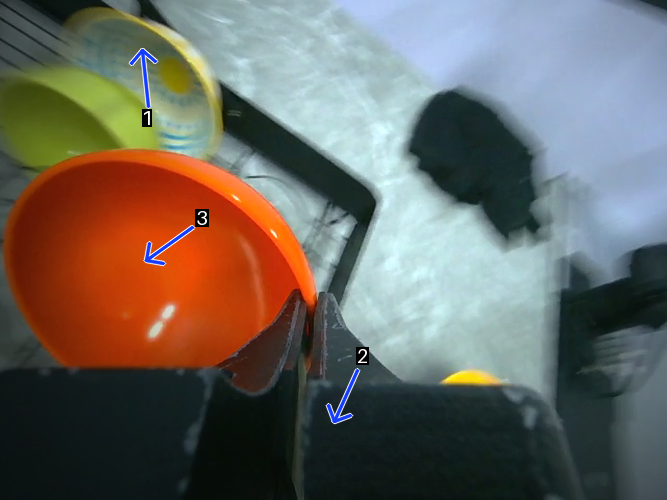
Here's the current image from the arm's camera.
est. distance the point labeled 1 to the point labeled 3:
9.2 in.
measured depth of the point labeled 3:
6.7 in.
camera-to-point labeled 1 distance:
12.6 in.
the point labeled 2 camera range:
1.2 in.
